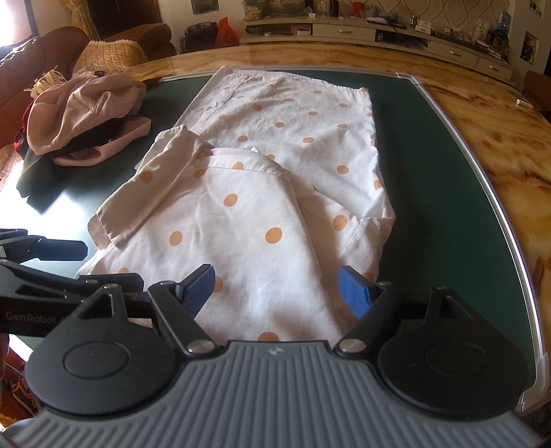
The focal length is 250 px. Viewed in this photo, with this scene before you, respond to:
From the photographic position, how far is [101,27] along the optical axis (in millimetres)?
1662

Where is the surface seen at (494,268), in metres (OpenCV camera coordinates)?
(0.215, 0.056, 0.184)

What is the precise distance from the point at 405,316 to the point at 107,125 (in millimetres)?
441

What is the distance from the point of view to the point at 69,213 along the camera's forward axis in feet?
0.847

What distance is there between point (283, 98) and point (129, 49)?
1.202 m

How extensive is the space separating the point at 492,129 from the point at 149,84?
2.461 feet

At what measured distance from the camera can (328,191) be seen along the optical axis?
9.69 inches

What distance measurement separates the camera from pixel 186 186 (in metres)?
0.242

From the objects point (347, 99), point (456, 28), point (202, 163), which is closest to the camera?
point (202, 163)

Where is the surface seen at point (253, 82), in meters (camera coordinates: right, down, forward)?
(-0.045, -0.240, 0.432)

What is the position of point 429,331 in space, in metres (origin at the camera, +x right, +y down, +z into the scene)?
(0.041, 0.032, 0.056)

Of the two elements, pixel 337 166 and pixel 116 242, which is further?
pixel 337 166

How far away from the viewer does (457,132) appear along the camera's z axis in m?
0.318

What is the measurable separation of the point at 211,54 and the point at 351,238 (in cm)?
70.9

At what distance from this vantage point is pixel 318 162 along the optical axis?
27.5 cm

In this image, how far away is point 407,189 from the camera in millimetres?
252

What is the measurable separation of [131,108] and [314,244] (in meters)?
0.365

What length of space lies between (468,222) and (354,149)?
15.7cm

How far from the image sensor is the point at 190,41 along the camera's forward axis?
5.461ft

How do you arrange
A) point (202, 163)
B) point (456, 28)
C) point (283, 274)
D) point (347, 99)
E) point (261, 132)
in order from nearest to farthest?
point (283, 274)
point (202, 163)
point (261, 132)
point (347, 99)
point (456, 28)

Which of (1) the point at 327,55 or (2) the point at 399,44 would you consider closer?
(1) the point at 327,55

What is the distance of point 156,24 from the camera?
114.7 cm

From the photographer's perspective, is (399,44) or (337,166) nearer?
(337,166)
